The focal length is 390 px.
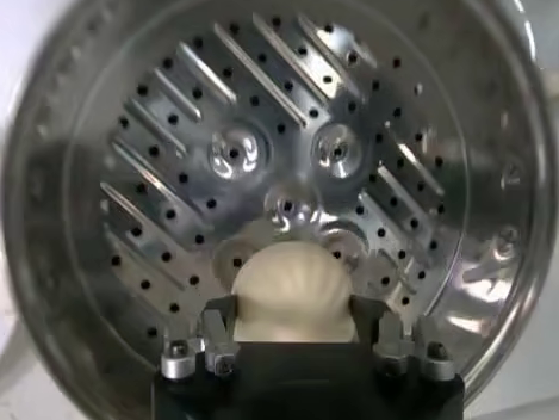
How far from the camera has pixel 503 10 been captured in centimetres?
20.5

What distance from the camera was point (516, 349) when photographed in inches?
20.13

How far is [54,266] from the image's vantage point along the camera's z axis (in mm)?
210

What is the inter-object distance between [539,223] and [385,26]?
0.161 meters

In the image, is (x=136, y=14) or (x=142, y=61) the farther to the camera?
(x=142, y=61)

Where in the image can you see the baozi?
(292, 292)

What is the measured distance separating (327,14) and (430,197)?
0.150m

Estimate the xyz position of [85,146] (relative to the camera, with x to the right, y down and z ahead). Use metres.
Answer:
(-0.113, -0.037, 0.225)

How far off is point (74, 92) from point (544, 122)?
0.262m

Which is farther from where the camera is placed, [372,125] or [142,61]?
[372,125]

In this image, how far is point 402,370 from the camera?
5.75 inches

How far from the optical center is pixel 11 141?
0.553ft

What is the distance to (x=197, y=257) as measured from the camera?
0.858ft

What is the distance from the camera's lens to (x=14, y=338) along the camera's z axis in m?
0.375

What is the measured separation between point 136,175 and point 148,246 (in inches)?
1.81

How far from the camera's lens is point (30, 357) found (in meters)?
0.381

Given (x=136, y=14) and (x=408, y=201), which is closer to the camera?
(x=136, y=14)

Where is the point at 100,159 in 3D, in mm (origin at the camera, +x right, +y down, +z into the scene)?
(-109, -31, 235)
